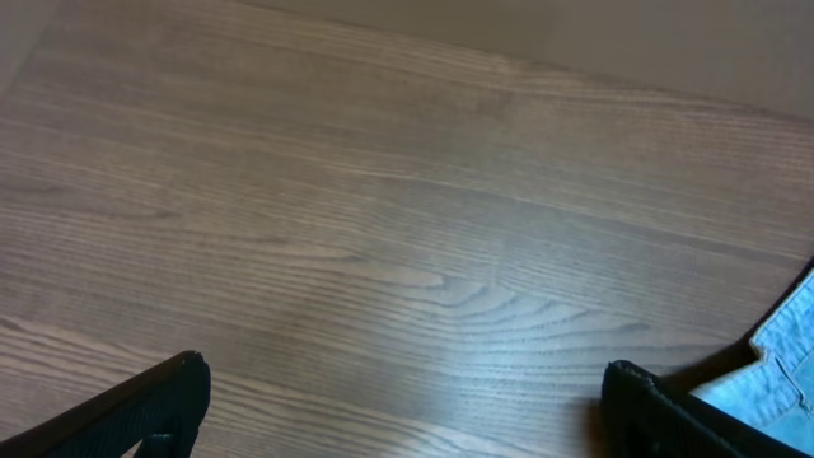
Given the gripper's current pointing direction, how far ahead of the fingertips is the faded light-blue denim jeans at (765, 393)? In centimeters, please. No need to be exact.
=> That'd be 18 centimeters.
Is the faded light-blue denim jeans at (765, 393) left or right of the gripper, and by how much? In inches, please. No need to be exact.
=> About 12 inches right.
